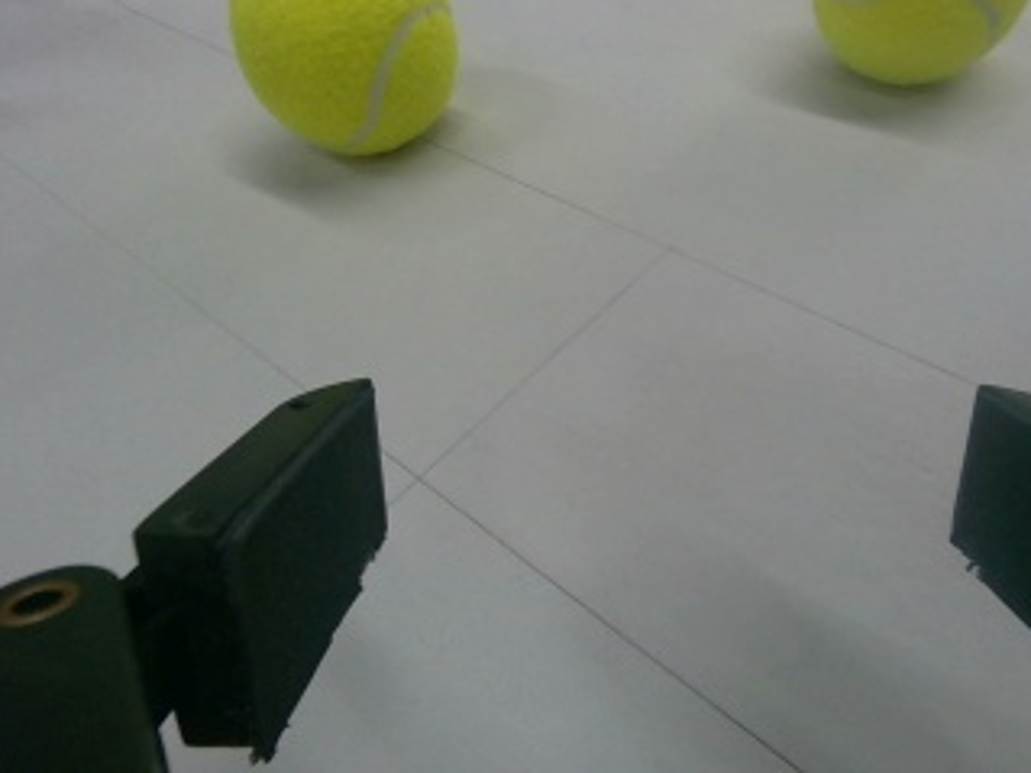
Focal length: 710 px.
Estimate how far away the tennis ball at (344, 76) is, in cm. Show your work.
Actual size ≈ 5.9 cm
Edges: (247, 76), (454, 76)
Size in pixels = 454 − 247 = 207 px
Distance from the camera = focal length × actual size ÷ size in pixels = 710 × 5.9 ÷ 207 = 20.2 cm
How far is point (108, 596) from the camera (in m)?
0.060
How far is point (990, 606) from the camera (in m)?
0.127
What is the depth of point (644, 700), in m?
0.120
